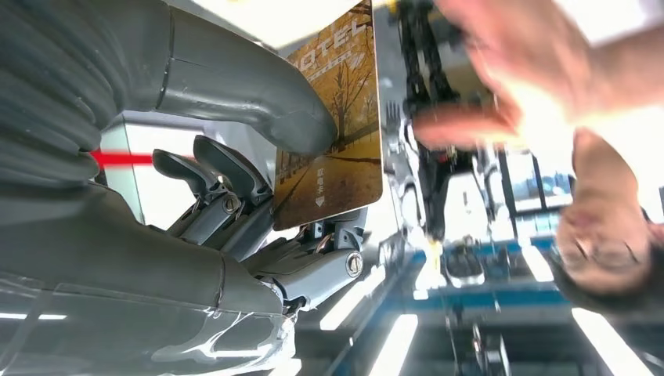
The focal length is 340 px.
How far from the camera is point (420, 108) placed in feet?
7.046

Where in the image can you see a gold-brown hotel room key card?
(337, 117)
